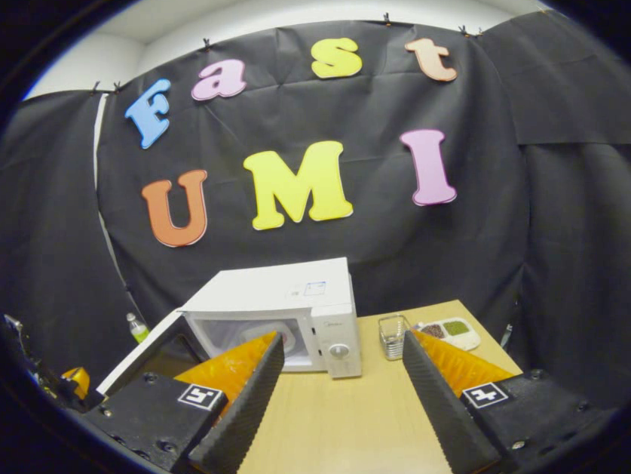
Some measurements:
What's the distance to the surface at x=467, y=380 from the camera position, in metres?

0.073 m

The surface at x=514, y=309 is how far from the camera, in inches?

32.4 in

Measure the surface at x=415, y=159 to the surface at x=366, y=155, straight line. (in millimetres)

174 mm

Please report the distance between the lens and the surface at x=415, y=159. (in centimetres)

73.6 cm

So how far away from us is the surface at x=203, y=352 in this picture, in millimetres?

518 mm

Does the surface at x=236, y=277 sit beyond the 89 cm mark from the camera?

No

